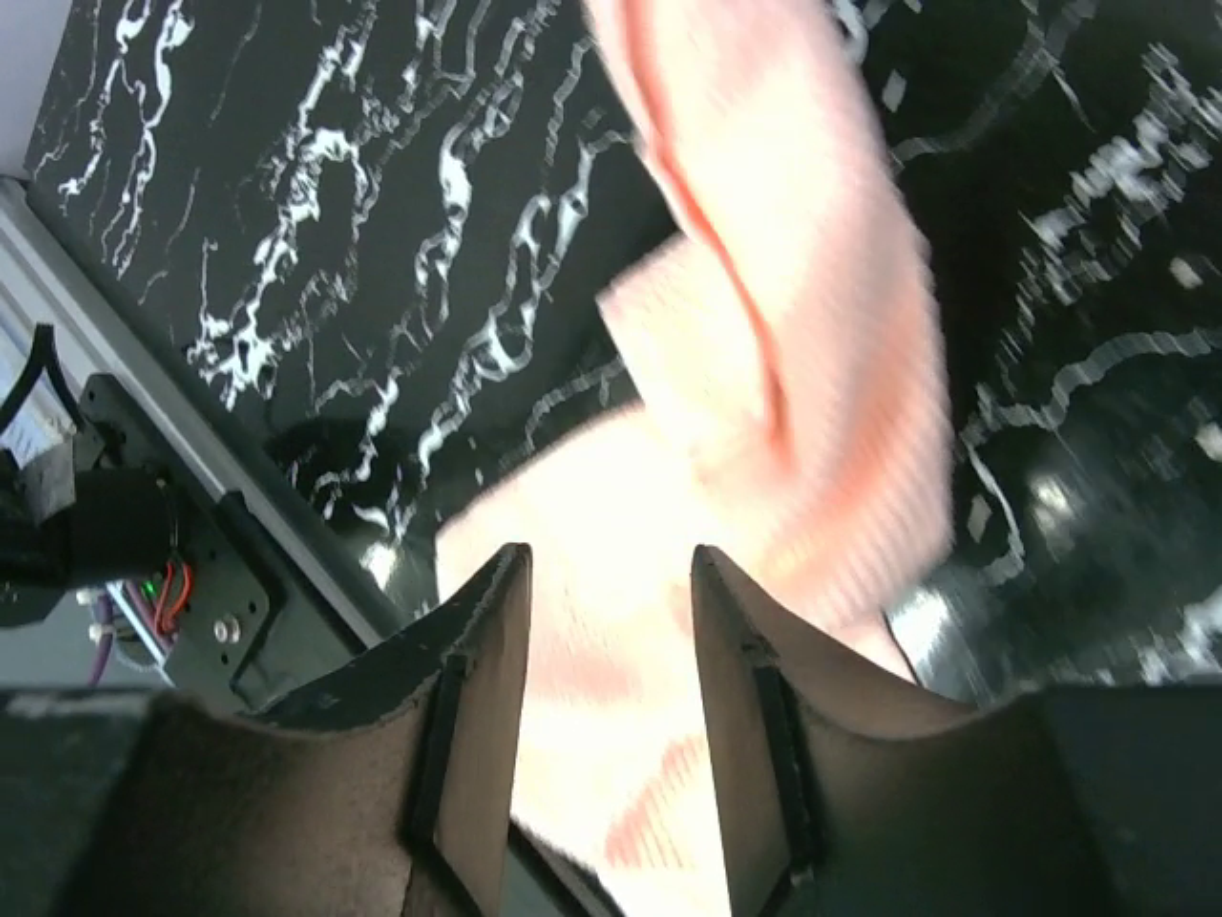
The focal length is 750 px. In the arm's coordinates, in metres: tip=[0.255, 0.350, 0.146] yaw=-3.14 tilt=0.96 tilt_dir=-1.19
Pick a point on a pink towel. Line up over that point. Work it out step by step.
Pink towel: at (787, 440)
Going straight down, the gripper lands at: (751, 526)
Offset right in the picture: about 0.012 m
Offset up in the picture: about 0.026 m
Picture right, in the arm's axes = (cos(yaw), sin(yaw)) = (cos(-3.14), sin(-3.14)) = (-1.000, -0.002)
Picture up, in the arm's axes = (-sin(yaw), cos(yaw)) = (0.002, -1.000)
Move = offset right * picture right + offset up * picture up = 0.012 * (-1.000, -0.002) + 0.026 * (0.002, -1.000) = (-0.012, -0.026) m
Goal = tip + move = (0.255, 0.350) + (-0.012, -0.026) = (0.243, 0.324) m
Length of the move = sqrt((-0.012)^2 + (-0.026)^2) = 0.029 m
Already lined up (within 0.02 m)? 0.029 >= 0.02, so no
